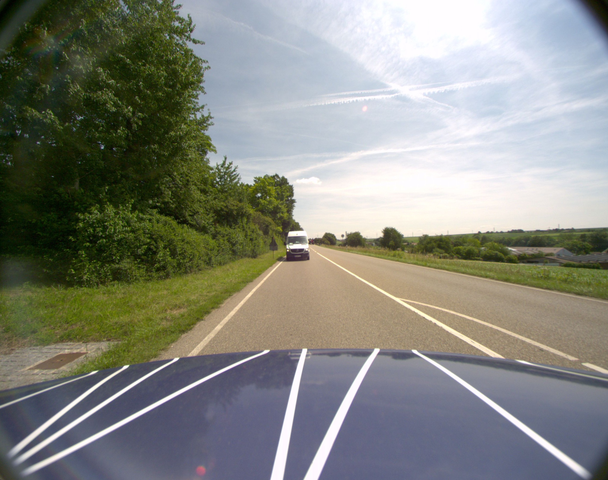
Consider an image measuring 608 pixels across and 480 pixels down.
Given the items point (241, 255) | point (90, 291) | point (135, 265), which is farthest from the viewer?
point (241, 255)

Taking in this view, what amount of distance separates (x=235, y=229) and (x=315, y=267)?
7.56m

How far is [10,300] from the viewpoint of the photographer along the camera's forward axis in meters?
5.31

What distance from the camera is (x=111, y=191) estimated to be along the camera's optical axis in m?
7.34

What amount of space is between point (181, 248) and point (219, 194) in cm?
1021

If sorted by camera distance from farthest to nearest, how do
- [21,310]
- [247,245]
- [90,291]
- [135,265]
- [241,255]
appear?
[247,245], [241,255], [135,265], [90,291], [21,310]

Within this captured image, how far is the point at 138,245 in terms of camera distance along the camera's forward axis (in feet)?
24.9

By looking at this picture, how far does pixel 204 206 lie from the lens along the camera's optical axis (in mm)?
15369

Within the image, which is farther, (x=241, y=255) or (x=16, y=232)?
(x=241, y=255)

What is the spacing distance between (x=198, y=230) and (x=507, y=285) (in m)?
17.0

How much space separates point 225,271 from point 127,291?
515 centimetres

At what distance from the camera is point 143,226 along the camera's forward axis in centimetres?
819

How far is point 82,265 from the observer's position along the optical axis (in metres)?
6.27

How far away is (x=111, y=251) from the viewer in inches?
267

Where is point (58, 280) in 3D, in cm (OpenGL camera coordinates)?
(-735, -115, -637)

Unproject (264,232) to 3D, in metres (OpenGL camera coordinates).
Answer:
(-5.84, 1.45, -31.02)

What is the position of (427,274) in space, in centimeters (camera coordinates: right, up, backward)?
(610, -160, -1070)

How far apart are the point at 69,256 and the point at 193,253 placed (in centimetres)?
409

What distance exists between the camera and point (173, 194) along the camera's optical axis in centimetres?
1248

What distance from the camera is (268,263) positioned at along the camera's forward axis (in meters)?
16.1

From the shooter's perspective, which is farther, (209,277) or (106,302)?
(209,277)

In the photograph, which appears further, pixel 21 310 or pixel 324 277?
pixel 324 277

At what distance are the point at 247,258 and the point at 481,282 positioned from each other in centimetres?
1696
